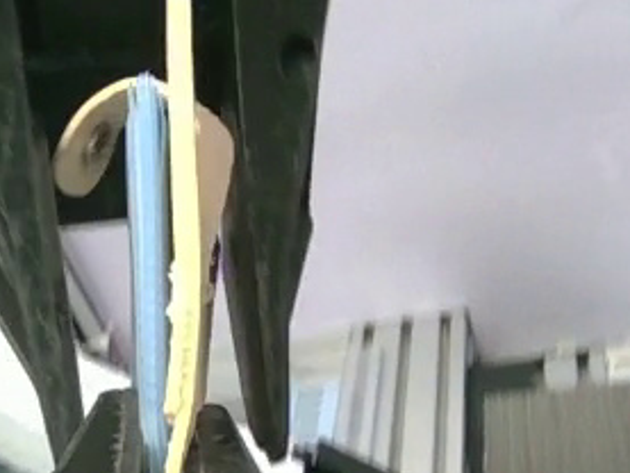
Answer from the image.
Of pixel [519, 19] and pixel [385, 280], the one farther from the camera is pixel [385, 280].
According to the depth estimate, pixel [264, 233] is 7.8in from the camera.
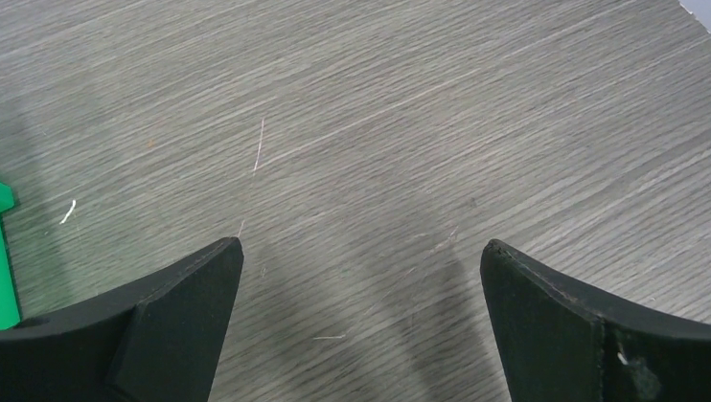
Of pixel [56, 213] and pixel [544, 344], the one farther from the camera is pixel [56, 213].
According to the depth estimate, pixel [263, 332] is 6.7in from the camera.
